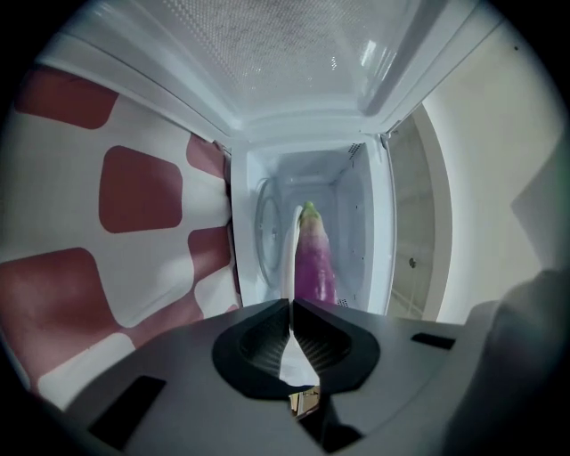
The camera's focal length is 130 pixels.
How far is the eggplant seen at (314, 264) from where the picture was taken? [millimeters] around 125 mm
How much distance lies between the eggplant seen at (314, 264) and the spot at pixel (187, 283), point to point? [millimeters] around 139 mm
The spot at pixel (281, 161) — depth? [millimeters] around 268 mm
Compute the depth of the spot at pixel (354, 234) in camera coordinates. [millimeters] around 311 mm
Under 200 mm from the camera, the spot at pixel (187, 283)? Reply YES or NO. YES
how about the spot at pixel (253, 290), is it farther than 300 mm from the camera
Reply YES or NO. NO
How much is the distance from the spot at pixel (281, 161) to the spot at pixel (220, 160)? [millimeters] around 129 mm
